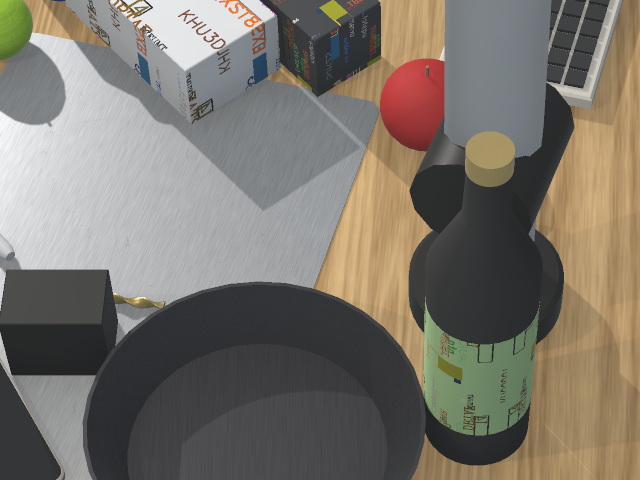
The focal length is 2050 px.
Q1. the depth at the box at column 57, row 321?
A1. 1.46 metres

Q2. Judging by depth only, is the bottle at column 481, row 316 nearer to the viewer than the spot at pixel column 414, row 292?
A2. yep

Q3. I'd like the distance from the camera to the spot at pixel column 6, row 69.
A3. 1.70 metres

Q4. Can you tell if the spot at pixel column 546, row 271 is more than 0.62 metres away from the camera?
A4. yep

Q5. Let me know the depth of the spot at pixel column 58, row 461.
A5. 1.46 metres

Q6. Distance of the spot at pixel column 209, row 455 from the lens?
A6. 1.46 metres

